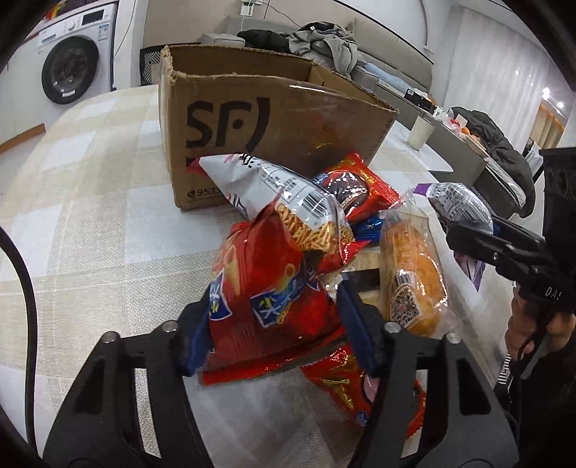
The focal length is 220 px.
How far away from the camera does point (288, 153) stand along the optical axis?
186mm

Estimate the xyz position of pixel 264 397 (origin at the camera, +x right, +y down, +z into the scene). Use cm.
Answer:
(-1.1, 10.3, 10.4)

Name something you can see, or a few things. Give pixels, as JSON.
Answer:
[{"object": "red snack bag", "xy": [266, 288]}, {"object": "worktop", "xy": [90, 216]}]

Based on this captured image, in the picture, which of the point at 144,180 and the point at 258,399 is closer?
the point at 258,399

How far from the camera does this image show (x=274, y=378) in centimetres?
11.4

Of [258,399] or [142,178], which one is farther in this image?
[142,178]

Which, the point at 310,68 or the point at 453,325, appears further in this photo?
the point at 310,68

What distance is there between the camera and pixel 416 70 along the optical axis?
244.0 centimetres

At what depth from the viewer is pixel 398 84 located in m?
2.021

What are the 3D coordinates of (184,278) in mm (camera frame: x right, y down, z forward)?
(-69, 35, 141)

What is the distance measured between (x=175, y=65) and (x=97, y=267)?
250mm

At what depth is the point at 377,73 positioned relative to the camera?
77.46 inches

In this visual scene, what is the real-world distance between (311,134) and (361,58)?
2435 mm

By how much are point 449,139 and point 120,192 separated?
163.7cm

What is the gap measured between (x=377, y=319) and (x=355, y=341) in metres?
0.013

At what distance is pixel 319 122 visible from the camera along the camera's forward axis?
170 mm

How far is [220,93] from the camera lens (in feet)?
0.383

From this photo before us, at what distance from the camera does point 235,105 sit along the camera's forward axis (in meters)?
0.129
